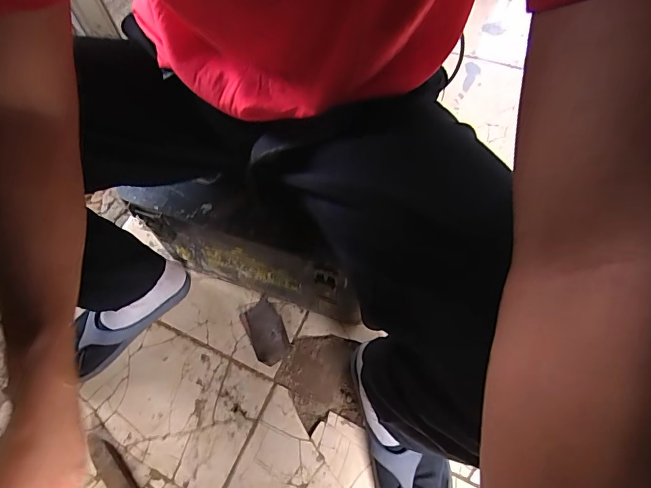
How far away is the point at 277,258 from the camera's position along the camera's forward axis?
1.664 ft

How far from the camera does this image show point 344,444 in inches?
23.42

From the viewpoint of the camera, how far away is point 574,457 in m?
0.139

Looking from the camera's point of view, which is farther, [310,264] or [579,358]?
[310,264]

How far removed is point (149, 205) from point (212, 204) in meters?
0.082

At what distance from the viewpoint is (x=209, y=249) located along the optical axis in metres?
0.577

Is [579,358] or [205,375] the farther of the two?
[205,375]

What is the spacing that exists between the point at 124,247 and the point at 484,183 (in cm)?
49.2

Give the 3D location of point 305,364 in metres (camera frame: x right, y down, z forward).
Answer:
(-0.035, 0.190, 0.648)

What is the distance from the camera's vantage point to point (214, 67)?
359 mm

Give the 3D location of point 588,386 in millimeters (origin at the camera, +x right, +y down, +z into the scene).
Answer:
(85, 47, 142)

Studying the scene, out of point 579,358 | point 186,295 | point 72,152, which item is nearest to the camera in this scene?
point 579,358

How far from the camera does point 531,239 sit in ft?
0.574

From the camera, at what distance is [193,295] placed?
2.245 feet

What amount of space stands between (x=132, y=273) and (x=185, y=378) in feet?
0.609

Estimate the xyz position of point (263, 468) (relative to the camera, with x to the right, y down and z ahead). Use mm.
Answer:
(-90, 320, 575)

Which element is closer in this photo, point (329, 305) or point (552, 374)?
point (552, 374)

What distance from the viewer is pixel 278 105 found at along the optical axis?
35.5 cm

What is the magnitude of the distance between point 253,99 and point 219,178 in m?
0.210

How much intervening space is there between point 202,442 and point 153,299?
22.3cm

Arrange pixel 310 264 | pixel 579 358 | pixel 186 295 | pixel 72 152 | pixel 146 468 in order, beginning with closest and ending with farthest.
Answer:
pixel 579 358, pixel 72 152, pixel 310 264, pixel 146 468, pixel 186 295

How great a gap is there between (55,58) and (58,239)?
0.132 m

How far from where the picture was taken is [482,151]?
0.326 metres
